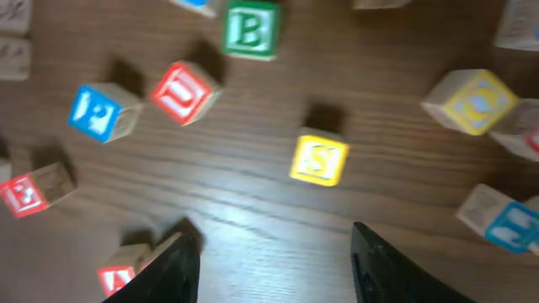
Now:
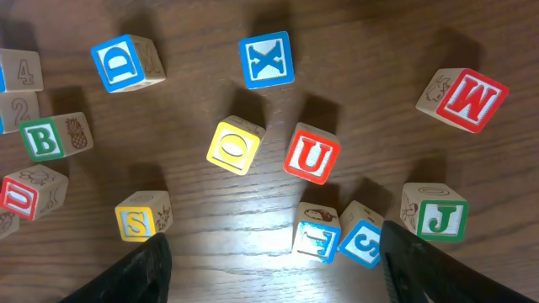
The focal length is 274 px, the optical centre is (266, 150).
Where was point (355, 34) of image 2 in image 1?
out of view
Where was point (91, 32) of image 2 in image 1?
out of view
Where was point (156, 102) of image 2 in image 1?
[373, 30]
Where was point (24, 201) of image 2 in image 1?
[187, 99]
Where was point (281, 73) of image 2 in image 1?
out of view
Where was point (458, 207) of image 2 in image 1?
out of view
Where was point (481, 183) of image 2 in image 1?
out of view
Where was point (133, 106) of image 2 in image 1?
[344, 27]
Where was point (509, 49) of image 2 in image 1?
out of view
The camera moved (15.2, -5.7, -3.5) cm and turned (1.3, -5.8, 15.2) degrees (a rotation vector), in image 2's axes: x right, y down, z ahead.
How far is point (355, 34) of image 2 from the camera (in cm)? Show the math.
In image 1: out of view, so can't triangulate
Estimated depth ≈ 18.3 cm
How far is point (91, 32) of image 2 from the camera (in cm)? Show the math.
In image 1: out of view, so can't triangulate
Estimated depth ≈ 20.3 cm
